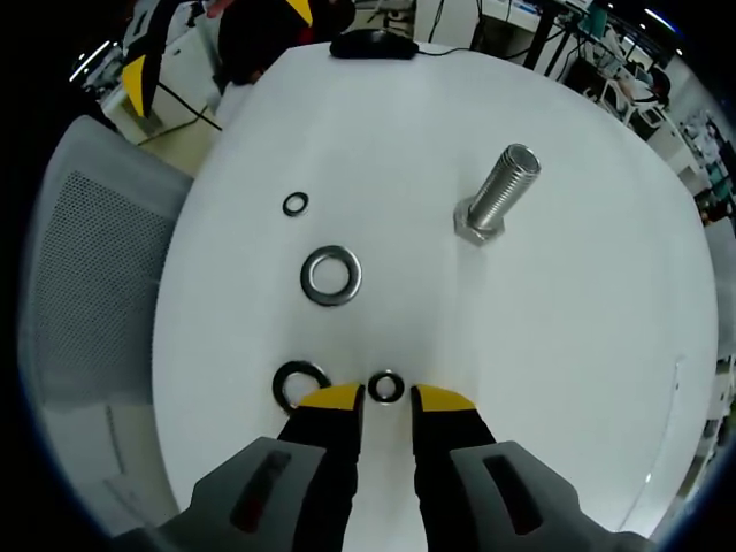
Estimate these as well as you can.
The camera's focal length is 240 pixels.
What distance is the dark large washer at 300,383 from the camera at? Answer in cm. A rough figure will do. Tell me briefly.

In camera coordinates, the dark large washer at 300,383 has a depth of 12 centimeters.

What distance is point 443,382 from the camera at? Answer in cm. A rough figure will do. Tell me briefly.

In camera coordinates, point 443,382 has a depth of 12 centimeters.

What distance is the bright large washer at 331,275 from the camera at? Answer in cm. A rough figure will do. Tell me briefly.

In camera coordinates, the bright large washer at 331,275 has a depth of 14 centimeters.

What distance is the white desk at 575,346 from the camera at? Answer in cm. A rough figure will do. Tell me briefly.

In camera coordinates, the white desk at 575,346 has a depth of 12 centimeters.

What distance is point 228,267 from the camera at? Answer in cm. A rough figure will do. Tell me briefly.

In camera coordinates, point 228,267 has a depth of 14 centimeters.

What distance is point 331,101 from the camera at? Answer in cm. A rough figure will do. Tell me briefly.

In camera coordinates, point 331,101 has a depth of 18 centimeters.

